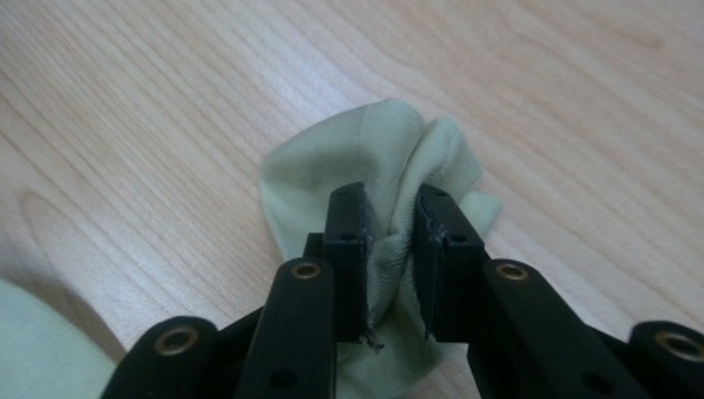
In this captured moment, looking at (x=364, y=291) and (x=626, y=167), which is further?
(x=626, y=167)

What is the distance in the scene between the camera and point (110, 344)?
10.1 cm

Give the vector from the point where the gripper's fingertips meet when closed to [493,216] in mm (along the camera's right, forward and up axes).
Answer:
(38, 5, 1)

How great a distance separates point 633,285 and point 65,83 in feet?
0.687

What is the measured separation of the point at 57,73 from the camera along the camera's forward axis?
0.127m

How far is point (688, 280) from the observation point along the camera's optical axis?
12.5 centimetres

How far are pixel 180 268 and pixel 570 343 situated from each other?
102 millimetres

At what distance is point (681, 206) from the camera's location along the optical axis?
134mm

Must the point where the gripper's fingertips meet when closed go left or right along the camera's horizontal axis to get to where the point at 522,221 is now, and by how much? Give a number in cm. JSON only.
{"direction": "right", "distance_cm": 5.1}

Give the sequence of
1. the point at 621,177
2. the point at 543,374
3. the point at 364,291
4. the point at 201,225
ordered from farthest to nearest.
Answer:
the point at 621,177, the point at 201,225, the point at 364,291, the point at 543,374

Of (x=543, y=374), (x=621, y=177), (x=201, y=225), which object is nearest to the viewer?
(x=543, y=374)

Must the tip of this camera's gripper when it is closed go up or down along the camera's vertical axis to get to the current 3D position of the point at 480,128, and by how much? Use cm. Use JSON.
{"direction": "up", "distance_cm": 3.3}

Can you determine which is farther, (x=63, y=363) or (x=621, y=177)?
(x=621, y=177)

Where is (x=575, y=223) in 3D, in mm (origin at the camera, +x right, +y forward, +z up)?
(79, 127, -9)

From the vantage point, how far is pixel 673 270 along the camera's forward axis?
0.412 feet

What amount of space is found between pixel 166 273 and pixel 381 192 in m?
0.070

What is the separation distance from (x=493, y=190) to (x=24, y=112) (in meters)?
0.164

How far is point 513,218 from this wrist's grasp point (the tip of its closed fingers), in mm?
50

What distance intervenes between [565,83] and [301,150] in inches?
4.58

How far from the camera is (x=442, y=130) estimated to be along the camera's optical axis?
4.15 inches

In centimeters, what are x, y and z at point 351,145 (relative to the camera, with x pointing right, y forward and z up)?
(0.0, 10.0, 1.5)

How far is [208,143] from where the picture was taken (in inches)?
4.89

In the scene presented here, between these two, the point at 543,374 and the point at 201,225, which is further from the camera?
the point at 201,225

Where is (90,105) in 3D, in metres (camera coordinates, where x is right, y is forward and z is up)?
(-0.091, 0.125, 0.033)

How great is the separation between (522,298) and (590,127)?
4.41 inches

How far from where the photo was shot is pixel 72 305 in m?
0.104

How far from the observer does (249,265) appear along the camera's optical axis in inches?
4.43
